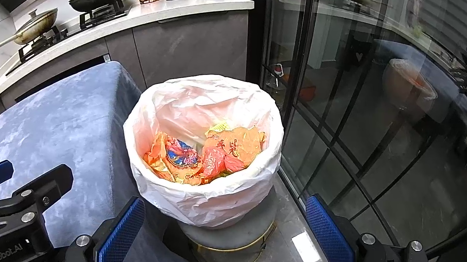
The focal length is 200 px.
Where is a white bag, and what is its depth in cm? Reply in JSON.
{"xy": [184, 107], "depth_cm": 39.9}
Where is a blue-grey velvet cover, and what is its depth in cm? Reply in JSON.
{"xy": [71, 123], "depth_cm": 30.1}
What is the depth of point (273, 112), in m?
0.317
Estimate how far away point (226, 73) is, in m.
0.963
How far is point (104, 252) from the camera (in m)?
0.060
